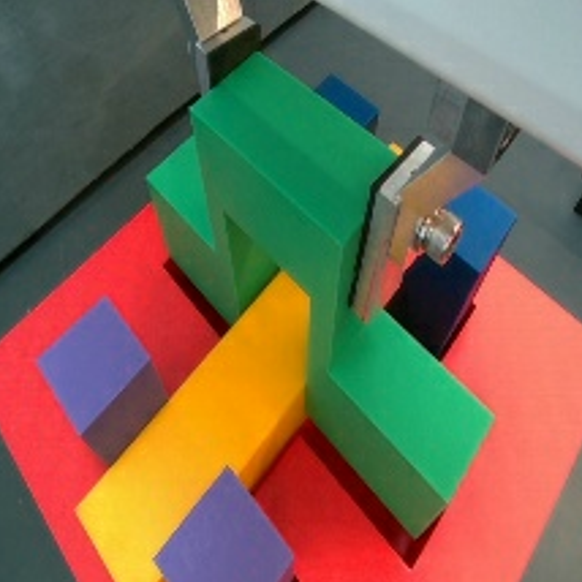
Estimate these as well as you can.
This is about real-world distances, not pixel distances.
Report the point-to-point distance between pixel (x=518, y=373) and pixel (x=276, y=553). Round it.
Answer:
about 15 centimeters
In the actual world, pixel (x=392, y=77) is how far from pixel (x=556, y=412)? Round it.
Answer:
about 26 centimeters
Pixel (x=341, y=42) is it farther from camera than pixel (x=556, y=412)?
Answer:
yes
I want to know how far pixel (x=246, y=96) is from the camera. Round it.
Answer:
about 14 centimeters
